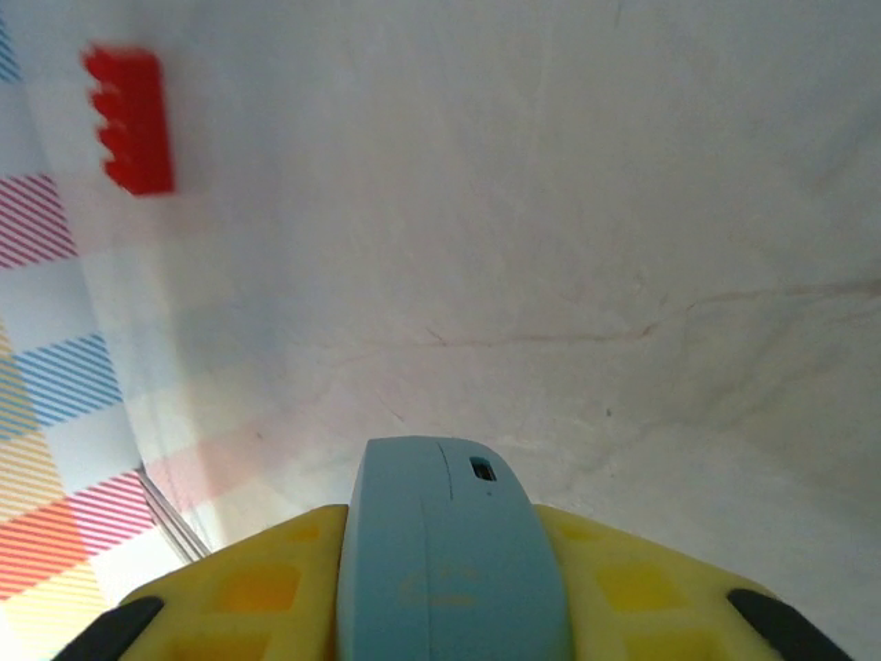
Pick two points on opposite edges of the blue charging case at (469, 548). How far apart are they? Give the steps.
Real size ≈ 2.7 cm
Edge pixels: (343, 548), (551, 548)
Apparent size = 551 - 343 = 208 px
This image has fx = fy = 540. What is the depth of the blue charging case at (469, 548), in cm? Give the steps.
Depth = focal length * real size / apparent size = 540 * 2.7 / 208 = 7.0 cm
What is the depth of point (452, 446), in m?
0.092
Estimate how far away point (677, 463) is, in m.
0.107
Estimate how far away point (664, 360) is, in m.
0.103
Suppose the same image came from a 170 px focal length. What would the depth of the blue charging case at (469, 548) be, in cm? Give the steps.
Depth = focal length * real size / apparent size = 170 * 2.7 / 208 = 2.2 cm
